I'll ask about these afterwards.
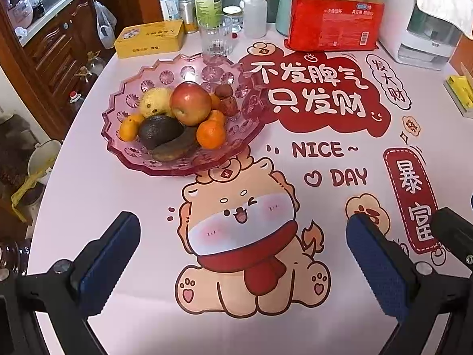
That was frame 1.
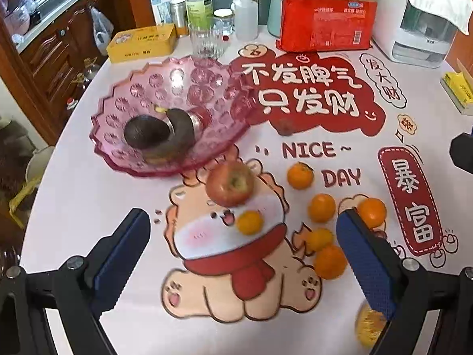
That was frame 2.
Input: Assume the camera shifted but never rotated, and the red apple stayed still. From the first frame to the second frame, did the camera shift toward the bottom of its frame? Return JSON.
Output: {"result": "no"}
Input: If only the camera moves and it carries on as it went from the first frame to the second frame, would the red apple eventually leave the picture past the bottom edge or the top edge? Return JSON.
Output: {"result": "the bottom edge"}
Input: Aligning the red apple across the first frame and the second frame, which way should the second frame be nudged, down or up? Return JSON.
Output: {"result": "up"}
